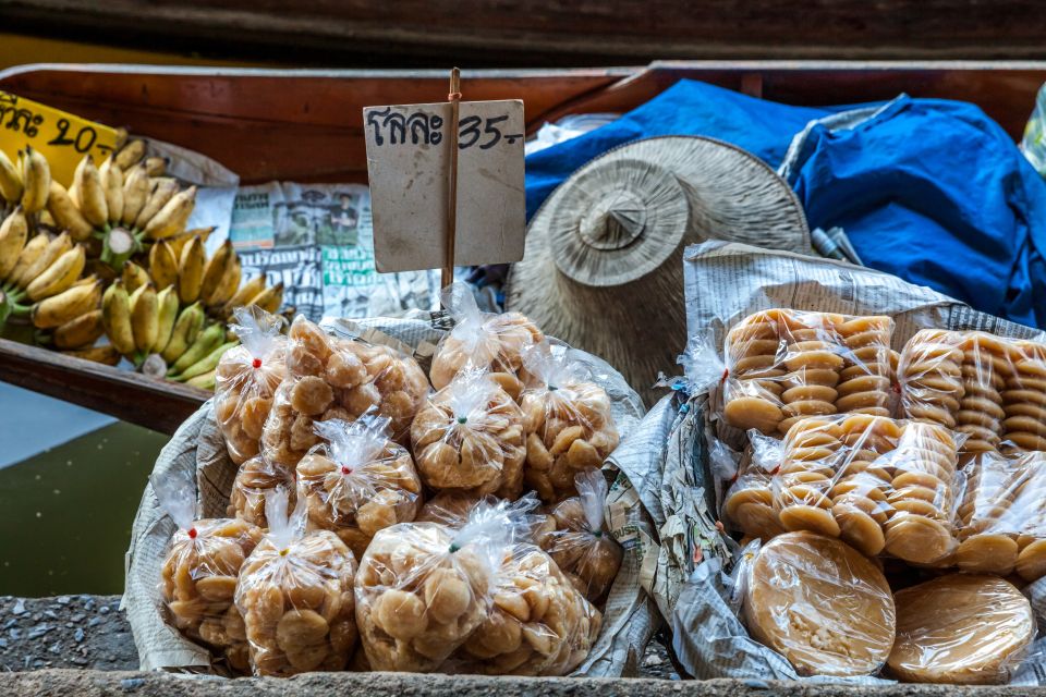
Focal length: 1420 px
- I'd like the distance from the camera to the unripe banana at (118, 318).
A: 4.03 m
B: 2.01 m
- B
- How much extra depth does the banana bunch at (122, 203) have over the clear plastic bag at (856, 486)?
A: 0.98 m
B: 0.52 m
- A
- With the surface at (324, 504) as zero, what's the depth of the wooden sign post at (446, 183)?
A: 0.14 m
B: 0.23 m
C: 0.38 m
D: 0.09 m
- B
